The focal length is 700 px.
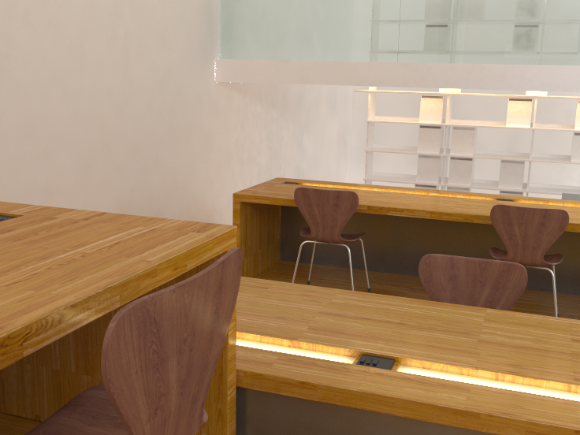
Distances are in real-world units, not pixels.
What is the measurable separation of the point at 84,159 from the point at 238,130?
9.05 ft

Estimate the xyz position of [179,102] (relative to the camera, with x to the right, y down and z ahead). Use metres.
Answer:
(-1.02, -1.06, 6.46)

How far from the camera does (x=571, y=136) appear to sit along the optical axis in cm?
1099

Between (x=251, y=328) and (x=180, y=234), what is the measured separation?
0.58 meters

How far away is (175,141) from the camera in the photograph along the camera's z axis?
6451mm

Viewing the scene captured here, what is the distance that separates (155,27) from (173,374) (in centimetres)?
540

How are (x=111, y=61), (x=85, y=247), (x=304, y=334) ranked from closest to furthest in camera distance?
1. (x=85, y=247)
2. (x=304, y=334)
3. (x=111, y=61)

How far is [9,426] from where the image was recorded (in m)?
1.92

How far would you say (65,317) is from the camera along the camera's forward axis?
1.09 meters

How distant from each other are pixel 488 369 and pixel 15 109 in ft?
12.1

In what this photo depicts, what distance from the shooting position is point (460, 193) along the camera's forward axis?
14.9 ft

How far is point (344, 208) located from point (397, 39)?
305cm

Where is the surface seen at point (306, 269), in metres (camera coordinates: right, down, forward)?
(0.11, 0.37, 4.88)

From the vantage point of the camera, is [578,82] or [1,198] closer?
[1,198]

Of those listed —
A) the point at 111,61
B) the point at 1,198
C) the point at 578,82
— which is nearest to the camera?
the point at 1,198

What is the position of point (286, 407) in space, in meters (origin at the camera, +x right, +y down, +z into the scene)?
(-0.01, 0.48, 1.76)

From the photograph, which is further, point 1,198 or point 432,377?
point 1,198

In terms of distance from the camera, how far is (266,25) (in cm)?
692

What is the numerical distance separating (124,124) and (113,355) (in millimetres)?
5025

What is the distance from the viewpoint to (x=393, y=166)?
12056mm

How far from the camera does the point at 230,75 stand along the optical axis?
703 centimetres

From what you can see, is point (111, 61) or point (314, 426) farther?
point (111, 61)

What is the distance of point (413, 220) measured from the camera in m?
4.72
